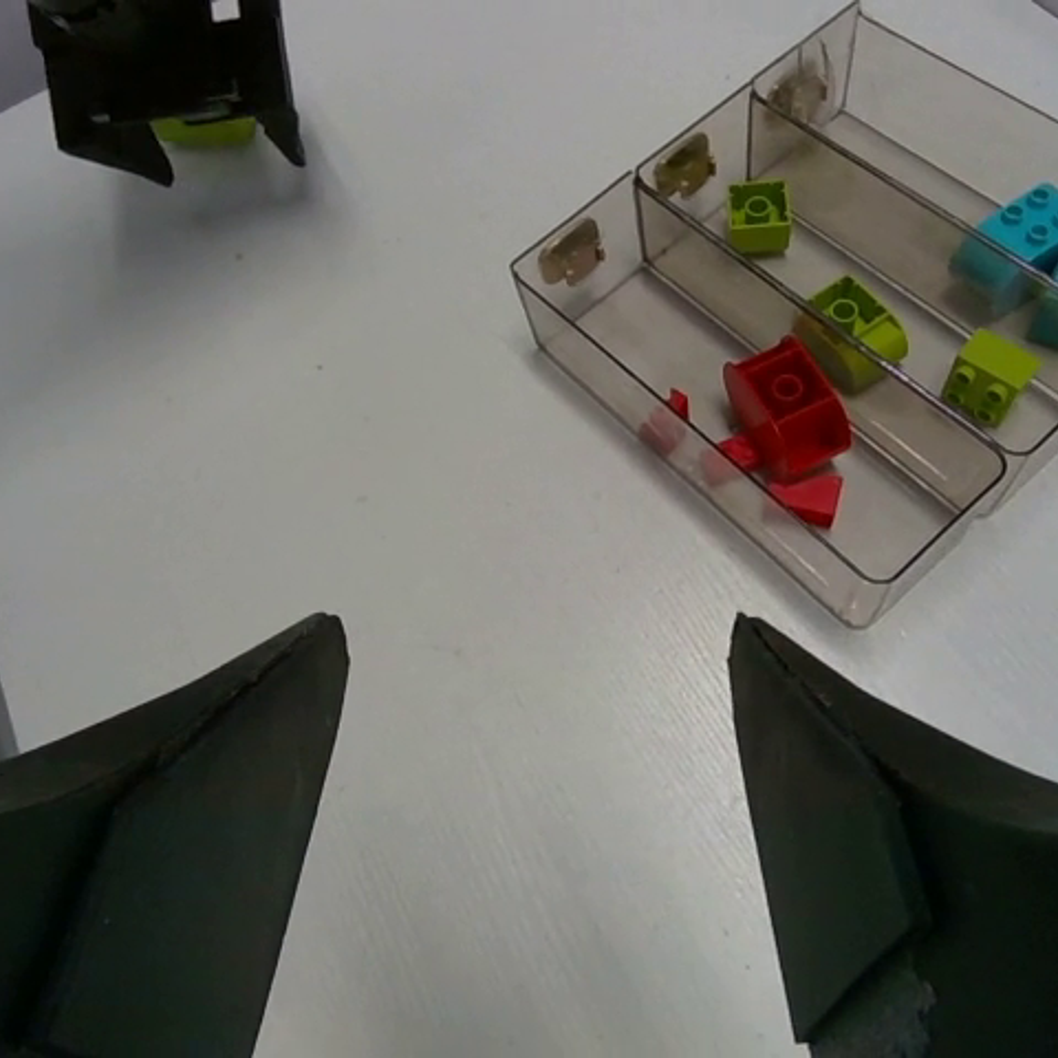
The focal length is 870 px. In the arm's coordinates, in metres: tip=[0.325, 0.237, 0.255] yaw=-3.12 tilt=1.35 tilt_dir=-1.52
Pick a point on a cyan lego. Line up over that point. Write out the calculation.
Cyan lego: at (1045, 221)
Where the gripper would land: (629, 835)
Error right in the image ≈ 0.207 m
Error up in the image ≈ 0.266 m
Image right, in the arm's axes = (cos(yaw), sin(yaw)) = (cos(-3.12), sin(-3.12)) = (-1.000, -0.022)
Image up, in the arm's axes = (-sin(yaw), cos(yaw)) = (0.022, -1.000)
Move = error right × image right + error up × image up = 0.207 × (-1.000, -0.022) + 0.266 × (0.022, -1.000) = (-0.201, -0.271) m
Target = tip + move = (0.325, 0.237) + (-0.201, -0.271) = (0.124, -0.034) m
Distance to move = √((-0.201)² + (-0.271)²) = 0.337 m
Lined up before the move (within 0.02 m)? 0.337 ≥ 0.02, so no
